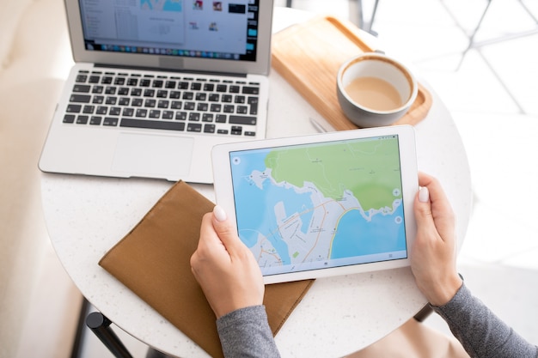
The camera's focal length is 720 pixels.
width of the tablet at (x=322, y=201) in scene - 243 millimetres
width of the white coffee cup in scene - 102 millimetres
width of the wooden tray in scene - 132 millimetres
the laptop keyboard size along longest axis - 259 millimetres
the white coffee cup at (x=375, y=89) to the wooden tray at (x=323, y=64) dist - 100 millimetres
